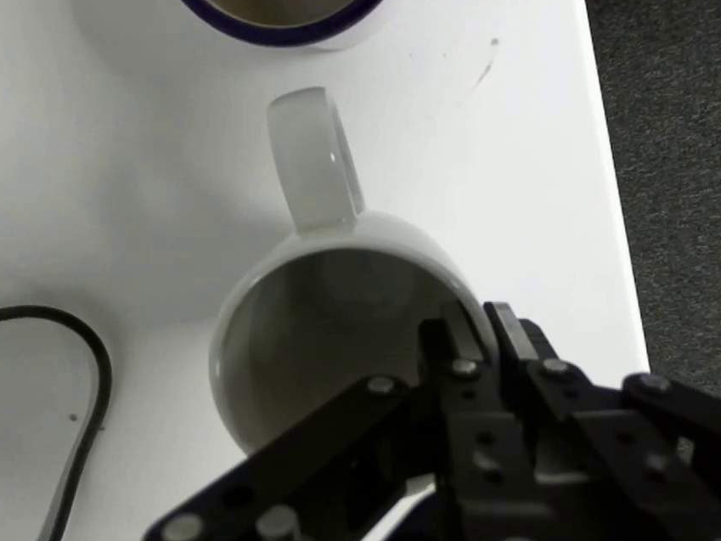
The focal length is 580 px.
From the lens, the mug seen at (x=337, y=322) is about 0.22 m away.
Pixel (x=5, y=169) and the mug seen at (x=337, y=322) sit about 0.21 m from each other.
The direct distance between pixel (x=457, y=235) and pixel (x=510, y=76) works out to 0.08 m.
